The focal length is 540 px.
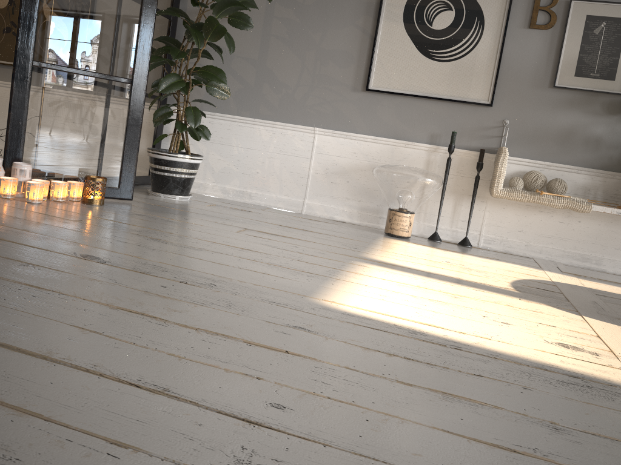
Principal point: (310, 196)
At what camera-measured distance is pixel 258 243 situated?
7.89 feet

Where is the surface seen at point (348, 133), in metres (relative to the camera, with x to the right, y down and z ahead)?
(0.25, -0.42, 3.60)

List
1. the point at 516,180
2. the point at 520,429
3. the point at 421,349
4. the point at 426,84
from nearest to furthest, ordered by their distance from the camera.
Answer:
the point at 520,429, the point at 421,349, the point at 516,180, the point at 426,84

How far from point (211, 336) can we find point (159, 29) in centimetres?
302

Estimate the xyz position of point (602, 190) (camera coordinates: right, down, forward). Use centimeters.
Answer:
(176, -3, 323)

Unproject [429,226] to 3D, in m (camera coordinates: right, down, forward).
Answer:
(0.77, 0.20, 3.50)

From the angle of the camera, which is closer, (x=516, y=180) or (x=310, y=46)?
(x=516, y=180)

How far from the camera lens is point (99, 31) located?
2.79 m

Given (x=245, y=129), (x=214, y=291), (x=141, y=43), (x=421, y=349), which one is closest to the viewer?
(x=421, y=349)

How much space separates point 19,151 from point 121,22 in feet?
2.77

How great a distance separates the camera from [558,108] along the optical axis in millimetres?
3275

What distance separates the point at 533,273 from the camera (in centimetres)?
274

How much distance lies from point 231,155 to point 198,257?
195 centimetres

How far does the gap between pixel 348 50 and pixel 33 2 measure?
188cm

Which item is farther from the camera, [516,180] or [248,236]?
[516,180]

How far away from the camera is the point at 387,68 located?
3512mm

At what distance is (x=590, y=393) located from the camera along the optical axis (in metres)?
1.25

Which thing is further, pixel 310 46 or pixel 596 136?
pixel 310 46

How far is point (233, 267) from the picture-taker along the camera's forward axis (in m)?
1.91

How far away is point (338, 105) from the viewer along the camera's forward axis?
363 centimetres

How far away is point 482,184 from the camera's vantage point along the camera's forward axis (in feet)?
11.2

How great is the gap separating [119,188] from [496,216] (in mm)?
2277

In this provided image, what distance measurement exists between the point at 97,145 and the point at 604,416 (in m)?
2.59
